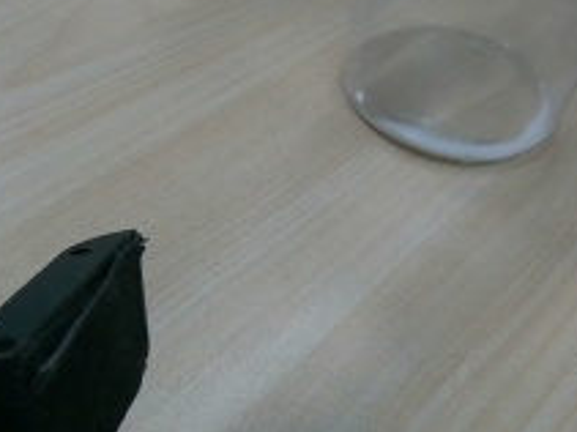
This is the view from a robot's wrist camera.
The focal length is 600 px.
Prompt: Estimate the camera's range to the spot at pixel x=540, y=173.
Response: 0.189 m

Prompt: What's the length of the vector from the spot at pixel x=105, y=129 to the spot at pixel x=537, y=403?
Response: 0.146 m

Prompt: Tell me if the spot at pixel x=460, y=176 is nearer to the camera than 0.1 m.
Response: no

Prompt: Okay, the spot at pixel x=170, y=102 versus the spot at pixel x=537, y=403: which one's closer to the camera?
Response: the spot at pixel x=537, y=403

Prompt: how far is it the spot at pixel x=170, y=102 to the spot at pixel x=334, y=45
Response: 0.067 m

